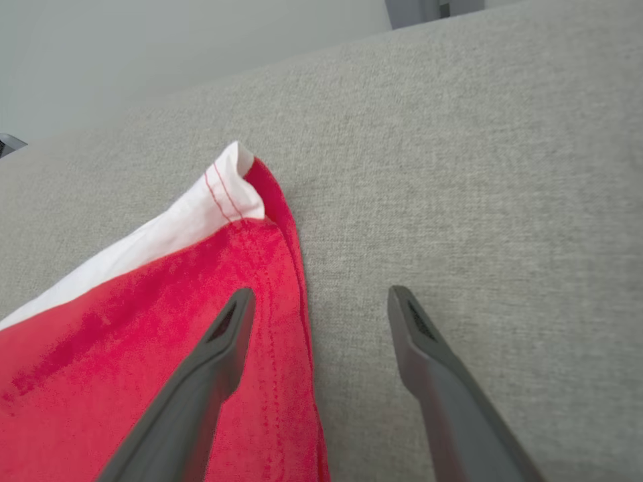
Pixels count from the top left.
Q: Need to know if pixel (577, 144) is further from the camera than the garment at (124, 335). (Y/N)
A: N
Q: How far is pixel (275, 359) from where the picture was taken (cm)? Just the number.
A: 12.3
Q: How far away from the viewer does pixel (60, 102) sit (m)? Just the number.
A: 0.672
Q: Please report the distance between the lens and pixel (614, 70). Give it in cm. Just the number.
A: 12.9
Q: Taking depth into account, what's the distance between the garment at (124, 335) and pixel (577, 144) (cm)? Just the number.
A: 20.6
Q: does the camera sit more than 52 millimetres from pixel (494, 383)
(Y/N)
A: Y
